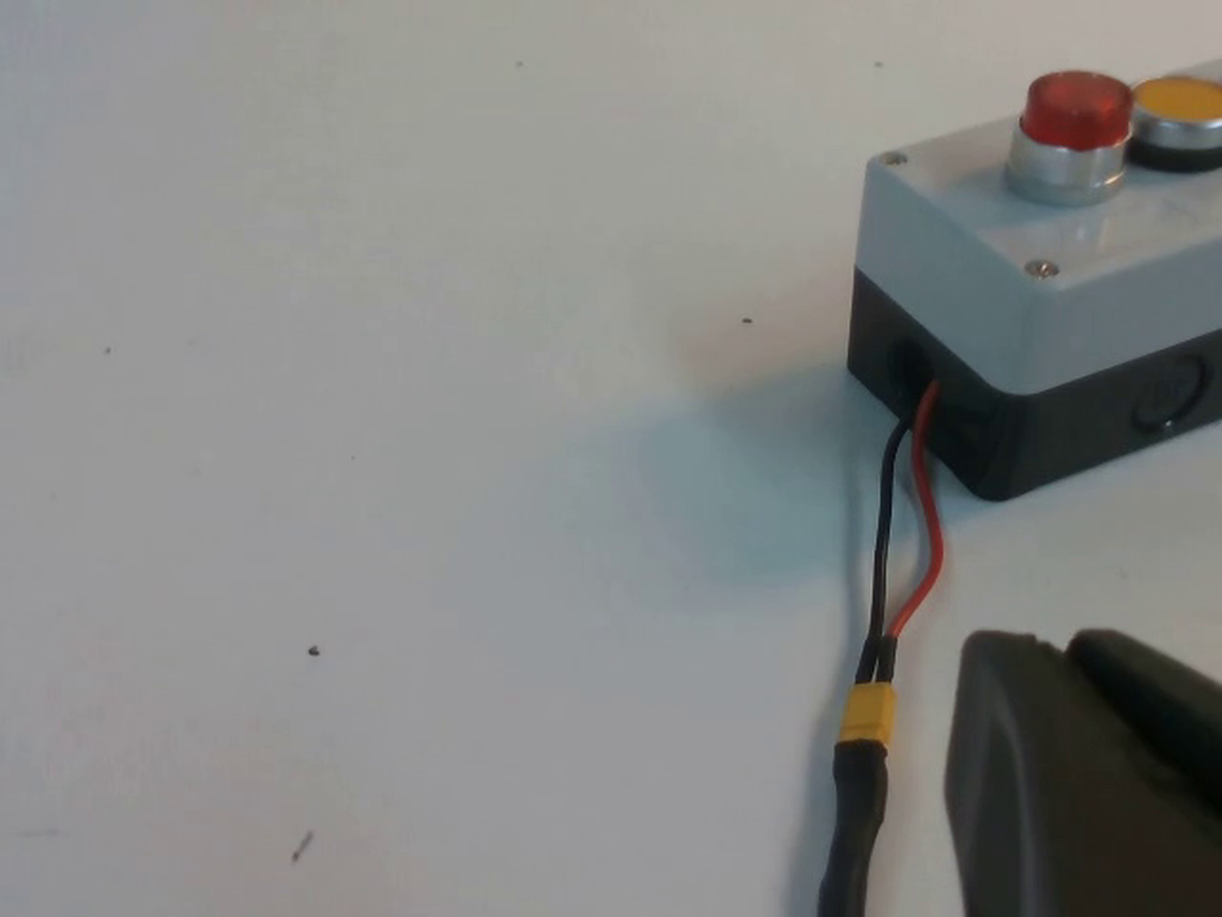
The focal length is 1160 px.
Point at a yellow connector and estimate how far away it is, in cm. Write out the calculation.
Location: (869, 719)
Edge pixels: (844, 710), (894, 716)
Span in the image = √((894 - 844)² + (716 - 710)²) = 50 px
Real span ≈ 1.0 cm
Depth = focal length × real span / span in the image = 1160 × 1.0 / 50 = 23.2 cm
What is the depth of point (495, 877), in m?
0.23
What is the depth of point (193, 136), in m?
0.50
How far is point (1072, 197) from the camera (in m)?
0.27
